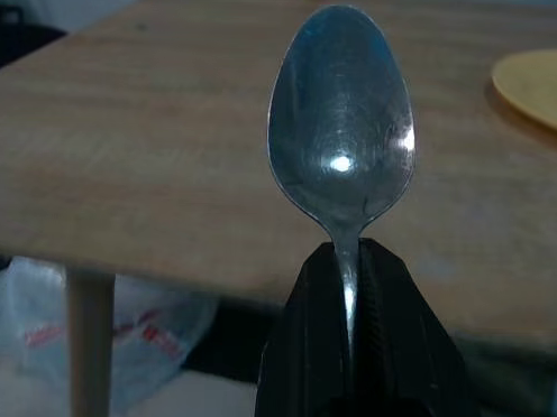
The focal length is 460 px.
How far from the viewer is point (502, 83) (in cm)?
37.7

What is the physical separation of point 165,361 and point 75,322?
485mm

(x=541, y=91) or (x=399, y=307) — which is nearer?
(x=399, y=307)

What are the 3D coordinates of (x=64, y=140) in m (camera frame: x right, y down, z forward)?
(-0.157, -0.050, 0.337)

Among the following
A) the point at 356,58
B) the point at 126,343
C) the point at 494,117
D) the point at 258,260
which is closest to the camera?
the point at 356,58

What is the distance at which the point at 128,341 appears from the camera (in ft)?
2.899

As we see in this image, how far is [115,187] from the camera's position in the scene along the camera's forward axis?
0.944 feet

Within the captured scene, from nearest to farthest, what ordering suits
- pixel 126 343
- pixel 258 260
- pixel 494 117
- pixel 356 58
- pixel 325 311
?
pixel 325 311 < pixel 356 58 < pixel 258 260 < pixel 494 117 < pixel 126 343

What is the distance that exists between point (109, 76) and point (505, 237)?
366 mm

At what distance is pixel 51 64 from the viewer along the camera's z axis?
0.457m

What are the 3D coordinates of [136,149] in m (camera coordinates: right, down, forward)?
(-0.100, -0.042, 0.324)

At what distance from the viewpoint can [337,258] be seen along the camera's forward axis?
0.101m

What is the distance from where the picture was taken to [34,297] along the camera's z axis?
0.858 m

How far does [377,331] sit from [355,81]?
7.3cm

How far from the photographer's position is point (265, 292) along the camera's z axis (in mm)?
217

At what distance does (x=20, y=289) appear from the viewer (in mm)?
866

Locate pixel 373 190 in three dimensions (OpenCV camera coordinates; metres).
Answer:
(0.024, -0.005, 0.116)

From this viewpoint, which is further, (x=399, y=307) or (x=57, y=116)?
(x=57, y=116)

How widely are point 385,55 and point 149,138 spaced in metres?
0.245

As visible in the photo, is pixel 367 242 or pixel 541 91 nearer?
pixel 367 242

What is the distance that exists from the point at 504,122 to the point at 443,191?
118mm

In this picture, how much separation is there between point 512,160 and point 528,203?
1.93 inches

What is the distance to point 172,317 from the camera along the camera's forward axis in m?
0.922
